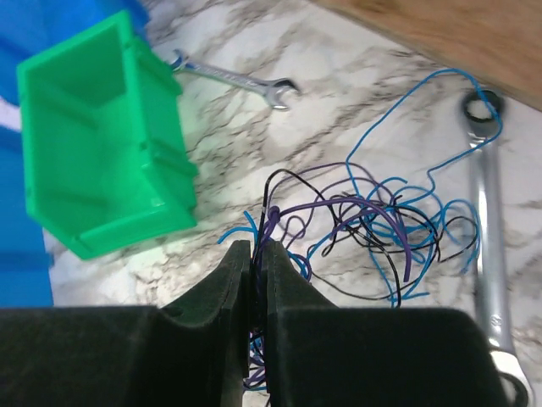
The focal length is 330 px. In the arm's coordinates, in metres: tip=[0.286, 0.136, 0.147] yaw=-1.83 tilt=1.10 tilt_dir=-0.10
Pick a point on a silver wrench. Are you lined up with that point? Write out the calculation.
Silver wrench: pixel (269, 89)
Spot straight below the gripper: (315, 259)
Error right in the image ≈ -0.035 m
Error up in the image ≈ 0.154 m
Image right, in the arm's axes = (cos(yaw), sin(yaw)) = (cos(-1.83), sin(-1.83)) = (-0.256, -0.967)
Image up, in the arm's axes = (-sin(yaw), cos(yaw)) = (0.967, -0.256)
Move = error right × image right + error up × image up = -0.035 × (-0.256, -0.967) + 0.154 × (0.967, -0.256) = (0.158, -0.006) m
New position = tip + move = (0.286, 0.136) + (0.158, -0.006) = (0.444, 0.130) m
Length of the move = √(0.158² + (-0.006)²) = 0.158 m
Lined up (within 0.02 m)? 0.158 ≥ 0.02, so no
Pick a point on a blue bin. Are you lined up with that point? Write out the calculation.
Blue bin: pixel (32, 25)
Spot straight below the gripper: (315, 259)
Error right in the image ≈ -0.319 m
Error up in the image ≈ 0.279 m
Image right, in the arm's axes = (cos(yaw), sin(yaw)) = (cos(-1.83), sin(-1.83)) = (-0.256, -0.967)
Image up, in the arm's axes = (-sin(yaw), cos(yaw)) = (0.967, -0.256)
Move = error right × image right + error up × image up = -0.319 × (-0.256, -0.967) + 0.279 × (0.967, -0.256) = (0.351, 0.237) m
New position = tip + move = (0.286, 0.136) + (0.351, 0.237) = (0.637, 0.373) m
Length of the move = √(0.351² + 0.237²) = 0.424 m
Lined up (within 0.02 m)? 0.424 ≥ 0.02, so no
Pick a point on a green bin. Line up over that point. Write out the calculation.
Green bin: pixel (110, 173)
Spot straight below the gripper: (315, 259)
Error right in the image ≈ -0.209 m
Error up in the image ≈ 0.093 m
Image right, in the arm's axes = (cos(yaw), sin(yaw)) = (cos(-1.83), sin(-1.83)) = (-0.256, -0.967)
Image up, in the arm's axes = (-sin(yaw), cos(yaw)) = (0.967, -0.256)
Move = error right × image right + error up × image up = -0.209 × (-0.256, -0.967) + 0.093 × (0.967, -0.256) = (0.143, 0.178) m
New position = tip + move = (0.286, 0.136) + (0.143, 0.178) = (0.429, 0.314) m
Length of the move = √(0.143² + 0.178²) = 0.228 m
Lined up to begin with (within 0.02 m)? 0.228 ≥ 0.02, so no
